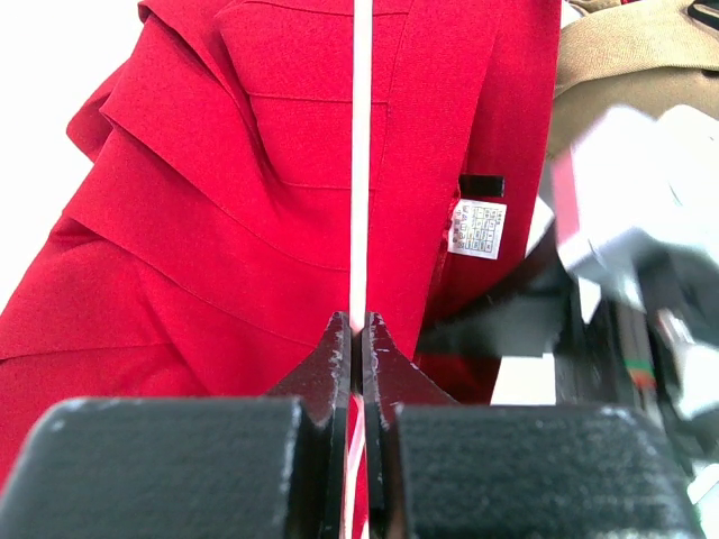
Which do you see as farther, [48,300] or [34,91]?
[34,91]

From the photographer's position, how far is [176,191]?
22.0 cm

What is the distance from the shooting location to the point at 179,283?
218 mm

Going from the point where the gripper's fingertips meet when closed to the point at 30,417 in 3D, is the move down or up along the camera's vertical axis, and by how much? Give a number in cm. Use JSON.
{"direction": "down", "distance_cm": 5.5}

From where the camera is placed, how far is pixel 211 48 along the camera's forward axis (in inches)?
8.34

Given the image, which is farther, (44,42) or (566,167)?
(44,42)

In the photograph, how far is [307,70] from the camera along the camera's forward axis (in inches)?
8.22

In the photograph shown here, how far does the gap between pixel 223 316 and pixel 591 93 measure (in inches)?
8.90

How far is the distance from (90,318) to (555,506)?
23.6 centimetres

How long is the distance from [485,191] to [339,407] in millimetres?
168

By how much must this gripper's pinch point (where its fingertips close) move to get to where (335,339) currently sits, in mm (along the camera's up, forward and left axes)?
(-1, -33, 5)

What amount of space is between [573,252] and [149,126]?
0.654 ft

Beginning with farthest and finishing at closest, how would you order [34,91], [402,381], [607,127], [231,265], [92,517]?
[34,91] → [231,265] → [607,127] → [402,381] → [92,517]

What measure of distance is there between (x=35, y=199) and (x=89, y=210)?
0.076m

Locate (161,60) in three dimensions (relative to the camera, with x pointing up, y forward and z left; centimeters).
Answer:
(10.4, 21.6, 10.1)

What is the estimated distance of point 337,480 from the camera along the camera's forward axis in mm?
52

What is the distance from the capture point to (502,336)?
197 millimetres

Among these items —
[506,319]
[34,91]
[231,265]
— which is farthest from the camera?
[34,91]

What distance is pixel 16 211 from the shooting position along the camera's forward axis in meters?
0.250

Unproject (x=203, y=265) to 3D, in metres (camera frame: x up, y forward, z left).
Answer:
(0.001, 0.222, 0.081)

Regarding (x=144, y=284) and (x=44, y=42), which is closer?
(x=144, y=284)

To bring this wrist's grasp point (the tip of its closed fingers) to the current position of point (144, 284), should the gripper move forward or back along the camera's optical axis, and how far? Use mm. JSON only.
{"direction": "forward", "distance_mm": 68}

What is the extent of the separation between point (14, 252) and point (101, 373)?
0.095 m

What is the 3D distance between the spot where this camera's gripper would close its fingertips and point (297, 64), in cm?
13.3

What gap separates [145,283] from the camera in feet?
0.714

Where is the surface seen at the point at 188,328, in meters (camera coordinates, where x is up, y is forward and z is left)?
(-0.031, 0.224, 0.090)

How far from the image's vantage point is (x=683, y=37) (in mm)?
203
